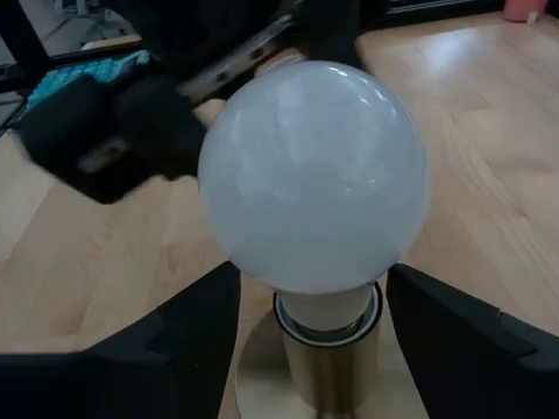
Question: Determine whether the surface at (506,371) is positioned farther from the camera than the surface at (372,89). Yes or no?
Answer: no

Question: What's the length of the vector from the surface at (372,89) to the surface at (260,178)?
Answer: 3.3 cm

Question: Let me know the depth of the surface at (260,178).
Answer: 8.2 cm

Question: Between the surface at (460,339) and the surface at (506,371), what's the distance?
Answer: 1.3 cm

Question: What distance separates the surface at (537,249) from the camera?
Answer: 23.5 cm

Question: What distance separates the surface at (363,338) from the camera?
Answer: 12.9 cm

